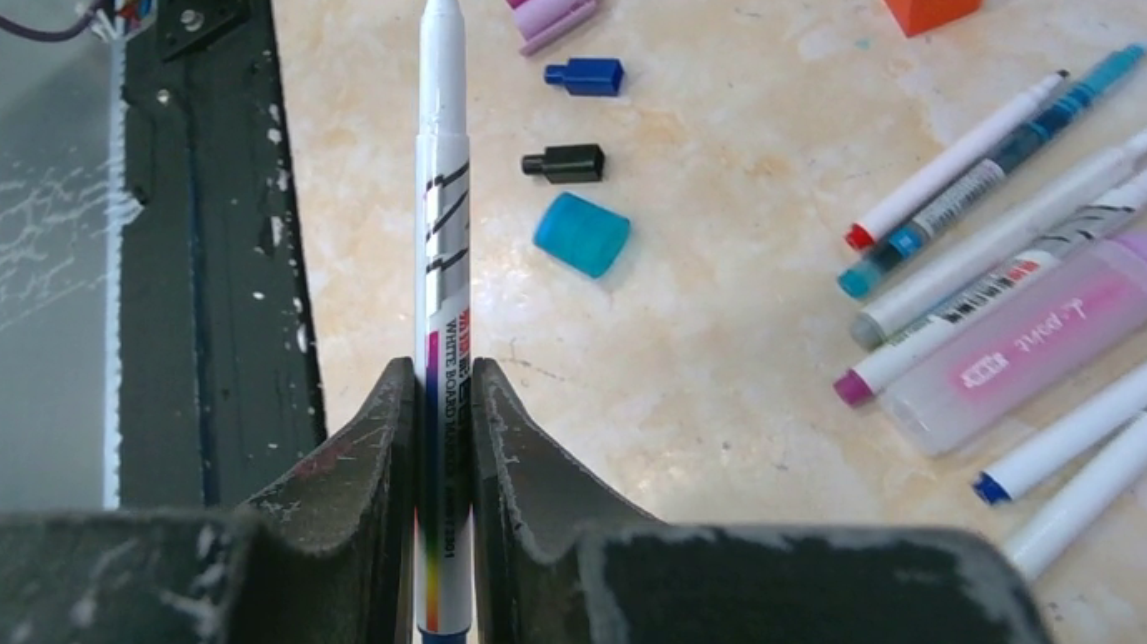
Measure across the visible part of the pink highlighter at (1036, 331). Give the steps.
Actual size ≈ 2.5 cm
Edges: (1014, 298), (1065, 375)
Apparent size = √((1065 - 1014)² + (375 - 298)²) = 92 px
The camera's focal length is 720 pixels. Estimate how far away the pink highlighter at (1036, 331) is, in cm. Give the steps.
Depth = focal length × actual size / apparent size = 720 × 2.5 / 92 = 19.6 cm
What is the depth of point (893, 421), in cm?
22.4
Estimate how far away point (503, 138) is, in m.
0.33
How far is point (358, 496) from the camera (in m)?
0.08
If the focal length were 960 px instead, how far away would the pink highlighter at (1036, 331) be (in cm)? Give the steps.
Depth = focal length × actual size / apparent size = 960 × 2.5 / 92 = 26.1 cm
